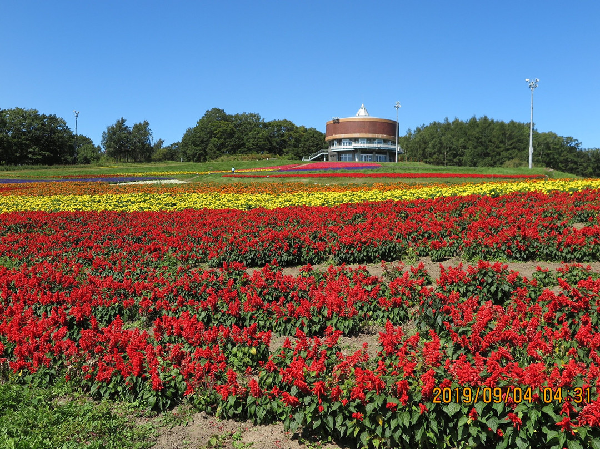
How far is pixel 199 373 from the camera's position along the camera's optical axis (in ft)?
15.2

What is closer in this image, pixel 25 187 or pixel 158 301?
pixel 158 301

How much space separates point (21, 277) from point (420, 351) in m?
7.62

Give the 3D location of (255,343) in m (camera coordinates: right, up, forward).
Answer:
(-0.57, -1.51, 5.27)

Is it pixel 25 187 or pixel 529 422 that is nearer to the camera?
pixel 529 422

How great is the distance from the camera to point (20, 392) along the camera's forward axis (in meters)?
4.91

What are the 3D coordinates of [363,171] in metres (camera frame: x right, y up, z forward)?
(5.64, 4.70, 37.28)

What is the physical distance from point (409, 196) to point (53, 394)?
14269 mm

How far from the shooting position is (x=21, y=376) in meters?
5.26

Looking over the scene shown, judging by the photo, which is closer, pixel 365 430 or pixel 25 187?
pixel 365 430

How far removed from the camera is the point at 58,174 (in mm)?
50844

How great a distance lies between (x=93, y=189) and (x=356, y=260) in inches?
938

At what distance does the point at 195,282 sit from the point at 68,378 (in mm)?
2555

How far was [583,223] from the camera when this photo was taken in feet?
36.9

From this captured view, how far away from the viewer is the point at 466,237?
9.48 m

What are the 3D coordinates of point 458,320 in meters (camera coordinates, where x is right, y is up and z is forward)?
(1.98, -1.20, 5.21)

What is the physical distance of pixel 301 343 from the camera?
188 inches

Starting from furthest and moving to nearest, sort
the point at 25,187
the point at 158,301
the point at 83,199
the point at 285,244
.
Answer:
the point at 25,187 > the point at 83,199 > the point at 285,244 > the point at 158,301

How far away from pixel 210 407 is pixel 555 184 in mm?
16846

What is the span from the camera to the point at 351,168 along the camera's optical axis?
143 feet

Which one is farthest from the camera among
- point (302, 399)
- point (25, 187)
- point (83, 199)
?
point (25, 187)

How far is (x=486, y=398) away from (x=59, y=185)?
33905 mm

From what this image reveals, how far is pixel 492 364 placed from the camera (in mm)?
3799
